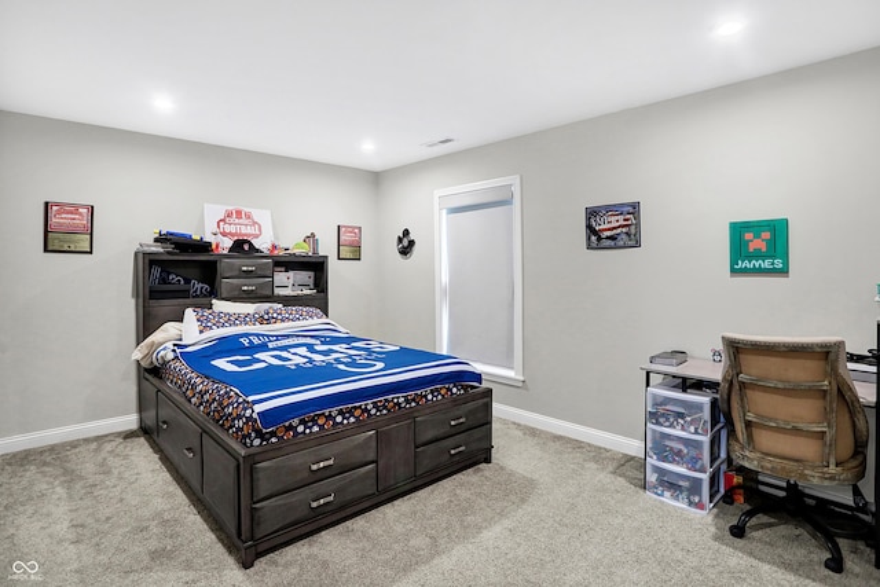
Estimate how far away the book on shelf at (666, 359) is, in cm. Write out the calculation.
Opposite edges: (650, 356), (687, 359)
Real span ≈ 23.1 cm
Apparent span = √((687 - 650)² + (359 - 356)²) = 37 px
Focal length ≈ 470 px
Depth = focal length · real span / apparent span = 470 · 23.1 / 37 = 293.4 cm
